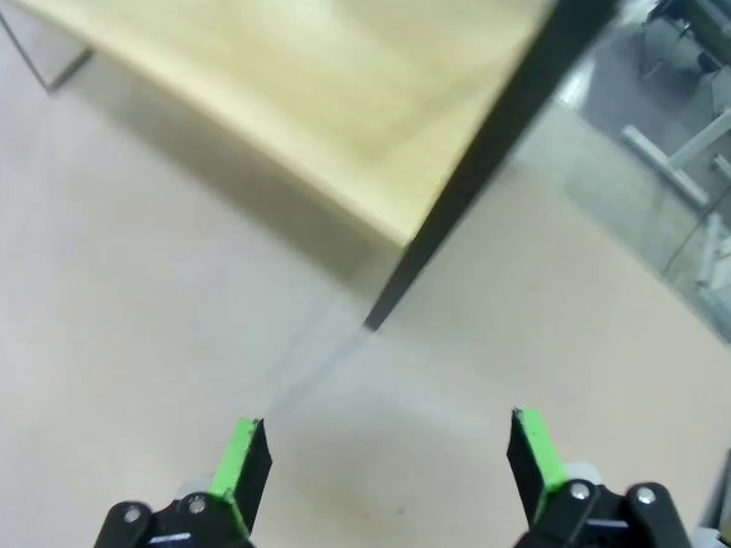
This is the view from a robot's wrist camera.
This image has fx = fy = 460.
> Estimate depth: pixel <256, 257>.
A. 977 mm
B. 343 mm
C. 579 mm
B
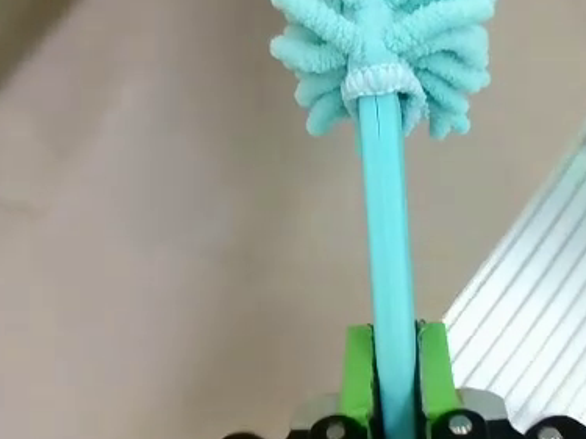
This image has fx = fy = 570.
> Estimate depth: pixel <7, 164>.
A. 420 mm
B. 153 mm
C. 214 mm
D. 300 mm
A
